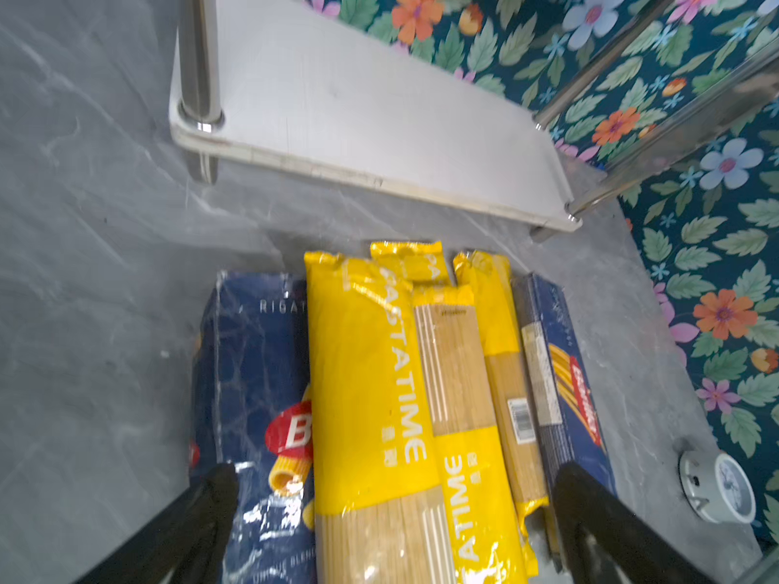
In this shot, the vertical image direction of the dark blue pasta box near (565, 414) with respect to the yellow Pastatime bag near (380, 520) is up.
Which way the dark blue pasta box near (565, 414) moves to reach the yellow Pastatime bag near (380, 520), left or right in the image: left.
the dark blue pasta box near (565, 414) is the destination; in depth from the camera, the yellow Pastatime bag near (380, 520) goes farther
